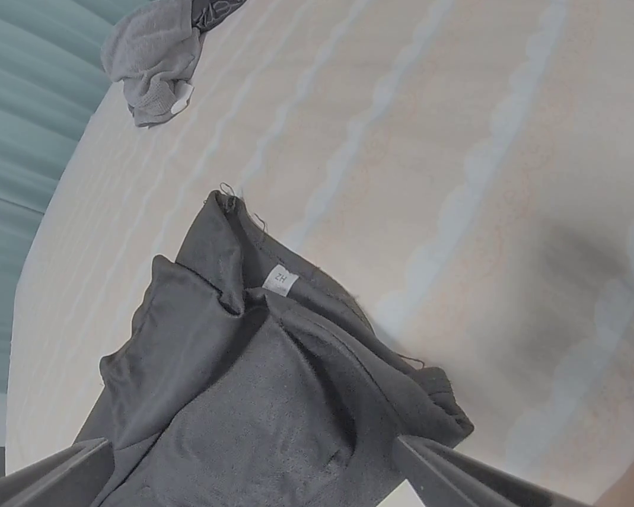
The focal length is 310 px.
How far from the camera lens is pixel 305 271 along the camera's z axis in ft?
0.572

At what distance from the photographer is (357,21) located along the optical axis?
0.227 m

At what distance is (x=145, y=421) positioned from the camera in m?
0.180

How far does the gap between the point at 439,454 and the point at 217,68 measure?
423 millimetres

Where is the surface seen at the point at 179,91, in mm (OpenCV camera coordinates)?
(-178, -230, 374)

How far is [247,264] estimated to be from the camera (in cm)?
19.3

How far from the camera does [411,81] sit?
18.0 cm

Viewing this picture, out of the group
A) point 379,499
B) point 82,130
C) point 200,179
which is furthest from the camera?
point 82,130

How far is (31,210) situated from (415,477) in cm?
186.1

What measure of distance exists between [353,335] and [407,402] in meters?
0.040

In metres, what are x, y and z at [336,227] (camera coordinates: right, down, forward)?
(0.011, -0.015, 0.175)

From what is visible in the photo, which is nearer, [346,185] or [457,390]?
[457,390]

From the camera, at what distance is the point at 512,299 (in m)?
0.117

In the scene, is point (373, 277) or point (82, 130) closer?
point (373, 277)

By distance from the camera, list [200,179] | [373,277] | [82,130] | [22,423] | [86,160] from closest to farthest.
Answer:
1. [373,277]
2. [200,179]
3. [22,423]
4. [86,160]
5. [82,130]

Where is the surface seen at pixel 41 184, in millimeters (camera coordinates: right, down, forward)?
(-1347, -399, 1145)

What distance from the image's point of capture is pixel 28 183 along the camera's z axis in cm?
109.6

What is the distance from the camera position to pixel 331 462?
11.4 centimetres

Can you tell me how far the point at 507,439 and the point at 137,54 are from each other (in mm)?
527

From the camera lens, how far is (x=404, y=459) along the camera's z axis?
0.081 m

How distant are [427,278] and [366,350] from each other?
4.3 cm

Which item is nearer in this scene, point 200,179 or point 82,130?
point 200,179

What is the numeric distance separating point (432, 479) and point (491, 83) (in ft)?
0.593
